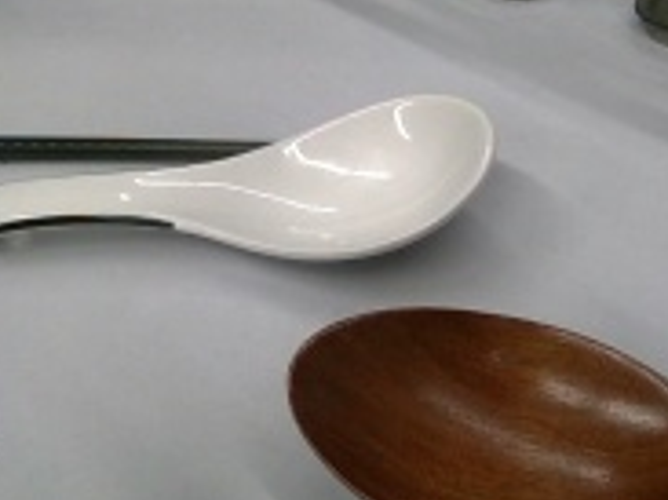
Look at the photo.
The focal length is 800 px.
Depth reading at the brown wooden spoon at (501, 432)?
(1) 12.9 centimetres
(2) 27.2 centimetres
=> (1)
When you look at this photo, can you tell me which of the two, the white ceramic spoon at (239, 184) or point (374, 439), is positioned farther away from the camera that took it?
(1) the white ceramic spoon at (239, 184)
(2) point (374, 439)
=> (1)
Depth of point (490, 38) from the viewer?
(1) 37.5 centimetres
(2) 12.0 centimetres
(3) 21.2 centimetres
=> (3)
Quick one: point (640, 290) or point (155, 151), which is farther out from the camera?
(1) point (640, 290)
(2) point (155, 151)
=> (2)
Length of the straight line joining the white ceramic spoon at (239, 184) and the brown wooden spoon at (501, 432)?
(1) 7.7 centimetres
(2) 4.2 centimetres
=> (1)
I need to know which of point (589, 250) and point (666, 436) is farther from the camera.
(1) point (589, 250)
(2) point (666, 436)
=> (1)
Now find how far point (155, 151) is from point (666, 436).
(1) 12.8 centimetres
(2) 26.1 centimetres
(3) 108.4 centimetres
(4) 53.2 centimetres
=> (1)
